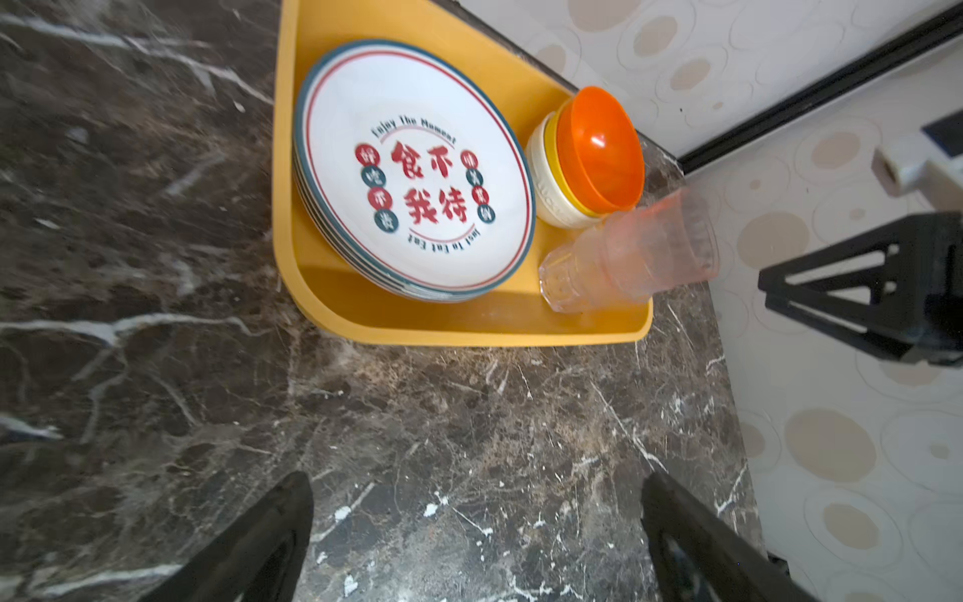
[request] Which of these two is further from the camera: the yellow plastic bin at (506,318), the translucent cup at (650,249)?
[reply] yellow plastic bin
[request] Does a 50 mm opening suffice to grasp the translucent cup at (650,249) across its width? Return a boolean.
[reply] false
